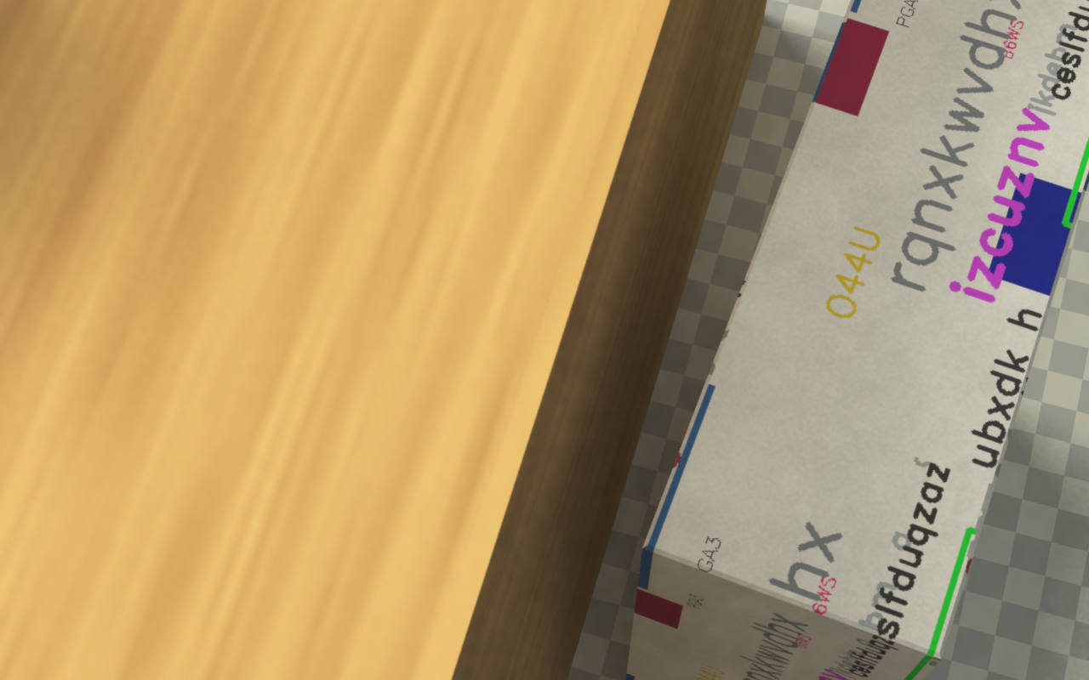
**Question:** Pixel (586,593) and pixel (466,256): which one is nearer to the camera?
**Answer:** pixel (466,256)

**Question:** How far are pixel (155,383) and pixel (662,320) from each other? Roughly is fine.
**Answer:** 26 cm

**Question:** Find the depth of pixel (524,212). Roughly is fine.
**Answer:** 30 cm

